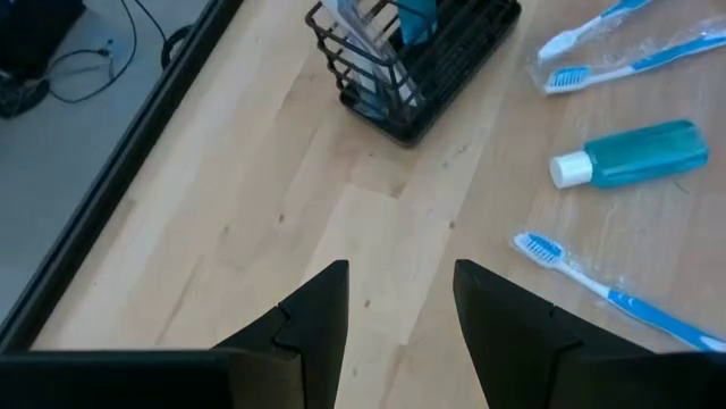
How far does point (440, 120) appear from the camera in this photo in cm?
30.2

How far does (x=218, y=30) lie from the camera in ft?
1.27

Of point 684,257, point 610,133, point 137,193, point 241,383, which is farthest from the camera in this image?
point 137,193

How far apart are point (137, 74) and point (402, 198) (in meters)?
1.85

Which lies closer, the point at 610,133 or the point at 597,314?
the point at 597,314

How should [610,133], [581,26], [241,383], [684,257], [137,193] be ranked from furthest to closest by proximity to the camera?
[137,193]
[581,26]
[610,133]
[684,257]
[241,383]

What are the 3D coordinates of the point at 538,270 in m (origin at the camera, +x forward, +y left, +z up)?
(0.248, -0.117, -0.043)

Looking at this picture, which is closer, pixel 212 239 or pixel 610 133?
pixel 610 133

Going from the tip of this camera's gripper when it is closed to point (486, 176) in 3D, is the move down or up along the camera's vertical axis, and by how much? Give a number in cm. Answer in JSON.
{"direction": "up", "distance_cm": 4.3}

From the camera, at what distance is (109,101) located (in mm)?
1652

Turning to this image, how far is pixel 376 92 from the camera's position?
261mm

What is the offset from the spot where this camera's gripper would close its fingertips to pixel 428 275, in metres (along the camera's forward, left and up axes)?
(0.155, -0.035, -0.029)

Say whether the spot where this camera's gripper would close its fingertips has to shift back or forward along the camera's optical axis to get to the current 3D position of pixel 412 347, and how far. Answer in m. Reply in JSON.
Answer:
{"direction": "forward", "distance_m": 0.141}

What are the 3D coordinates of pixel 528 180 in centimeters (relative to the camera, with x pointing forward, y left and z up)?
(27.0, -12.0, 2.1)

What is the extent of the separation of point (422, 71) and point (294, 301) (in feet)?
0.86

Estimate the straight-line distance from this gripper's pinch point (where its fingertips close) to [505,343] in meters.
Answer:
0.04

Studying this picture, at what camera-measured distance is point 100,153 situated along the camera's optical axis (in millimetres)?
1562

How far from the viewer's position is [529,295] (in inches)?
3.17

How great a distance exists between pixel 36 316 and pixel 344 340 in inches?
14.49

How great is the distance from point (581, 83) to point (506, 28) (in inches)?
2.98

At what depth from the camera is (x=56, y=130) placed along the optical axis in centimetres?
167.4

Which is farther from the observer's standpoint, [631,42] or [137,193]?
[137,193]

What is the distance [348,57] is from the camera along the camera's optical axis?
0.781 ft

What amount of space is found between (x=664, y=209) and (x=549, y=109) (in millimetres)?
104

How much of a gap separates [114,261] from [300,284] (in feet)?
0.60

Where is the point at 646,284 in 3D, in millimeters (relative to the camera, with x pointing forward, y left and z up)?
(231, -179, -49)

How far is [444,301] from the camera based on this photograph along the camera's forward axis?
256 mm
